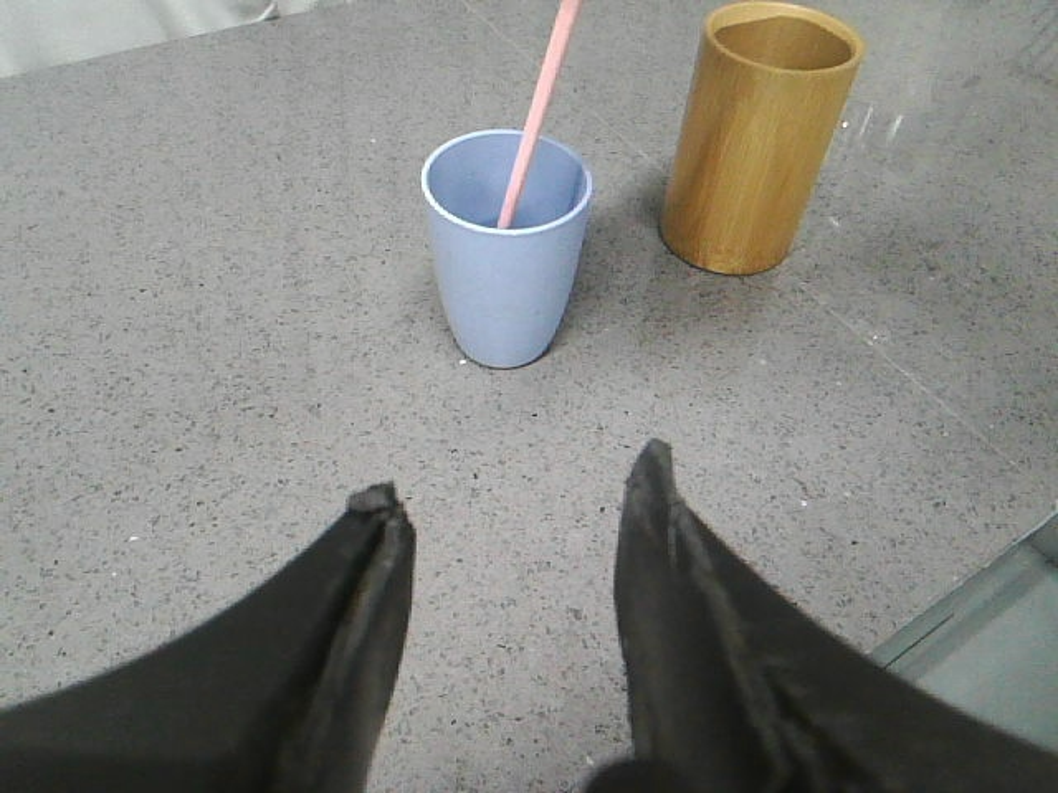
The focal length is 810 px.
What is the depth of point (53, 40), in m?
0.61
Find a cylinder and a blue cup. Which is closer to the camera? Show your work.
Cylinder: at (733, 144), depth ≈ 43.1 cm
Blue cup: at (505, 280), depth ≈ 36.9 cm
Compare the depths: 36.9 < 43.1
Closer: blue cup
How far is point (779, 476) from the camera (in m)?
0.40
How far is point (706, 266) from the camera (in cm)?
49.1
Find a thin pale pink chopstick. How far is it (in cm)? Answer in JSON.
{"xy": [519, 166], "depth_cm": 34.6}
